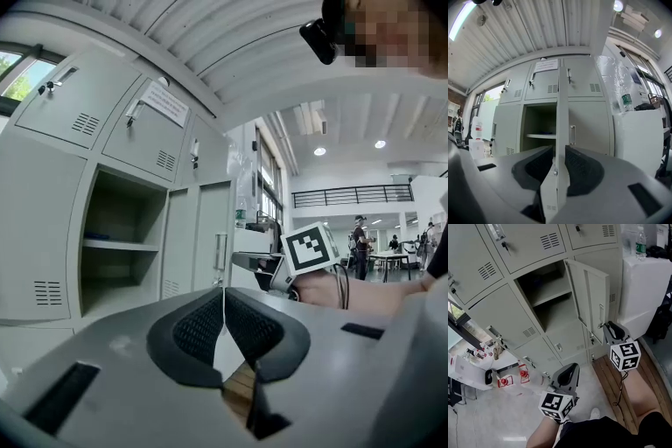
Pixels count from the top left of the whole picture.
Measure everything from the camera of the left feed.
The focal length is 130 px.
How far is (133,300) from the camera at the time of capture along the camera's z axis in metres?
0.38

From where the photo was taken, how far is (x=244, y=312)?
3.12 inches

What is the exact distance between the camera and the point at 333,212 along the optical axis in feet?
15.46

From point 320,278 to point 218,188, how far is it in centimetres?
31.8

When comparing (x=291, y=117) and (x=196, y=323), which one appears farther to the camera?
(x=291, y=117)

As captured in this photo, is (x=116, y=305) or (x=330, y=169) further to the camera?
(x=330, y=169)

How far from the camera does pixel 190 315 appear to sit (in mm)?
66

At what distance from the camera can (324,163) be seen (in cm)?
476.9

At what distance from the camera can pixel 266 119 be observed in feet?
10.95

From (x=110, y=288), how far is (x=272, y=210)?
4308mm

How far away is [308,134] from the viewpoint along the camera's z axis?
3932 millimetres

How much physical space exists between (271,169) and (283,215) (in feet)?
6.33

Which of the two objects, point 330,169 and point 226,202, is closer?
point 226,202

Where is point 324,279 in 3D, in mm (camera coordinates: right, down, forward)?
(152, 84, 165)

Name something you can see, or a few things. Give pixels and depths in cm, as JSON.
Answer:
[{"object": "door", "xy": [211, 246], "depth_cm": 34.6}]

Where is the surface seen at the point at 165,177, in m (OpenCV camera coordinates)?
(-0.207, -0.165, 0.434)

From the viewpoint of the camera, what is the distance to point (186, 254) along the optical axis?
36.9 cm

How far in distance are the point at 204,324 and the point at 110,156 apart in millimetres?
452
